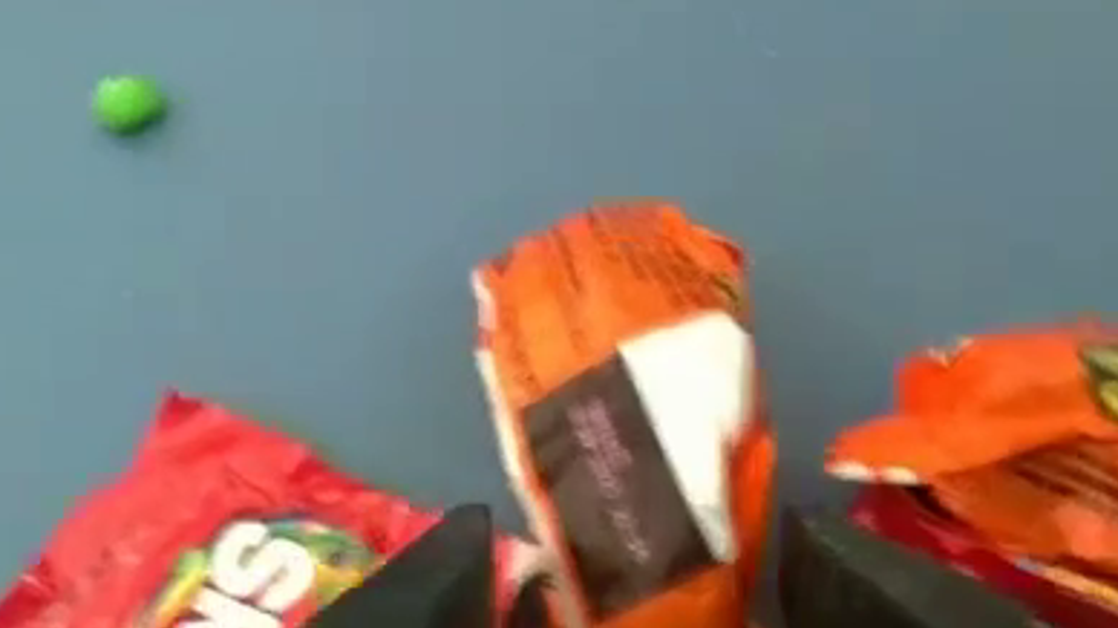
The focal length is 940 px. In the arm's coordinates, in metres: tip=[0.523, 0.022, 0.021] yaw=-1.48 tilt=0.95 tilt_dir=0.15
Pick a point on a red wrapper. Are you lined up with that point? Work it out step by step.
Red wrapper: at (191, 563)
Where the gripper would land if lowered straight down: (641, 563)
Error right in the image: about -0.063 m
Error up in the image: about 0.008 m
Image right, in the arm's axes = (cos(yaw), sin(yaw)) = (cos(-1.48), sin(-1.48)) = (0.091, -0.996)
Image up, in the arm's axes = (-sin(yaw), cos(yaw)) = (0.996, 0.091)
Move = error right * image right + error up * image up = -0.063 * (0.091, -0.996) + 0.008 * (0.996, 0.091) = (0.002, 0.063) m
Target = tip + move = (0.523, 0.022) + (0.002, 0.063) = (0.525, 0.085) m
Length of the move = sqrt(0.002^2 + 0.063^2) = 0.063 m
Lined up (within 0.02 m)? 0.063 >= 0.02, so no
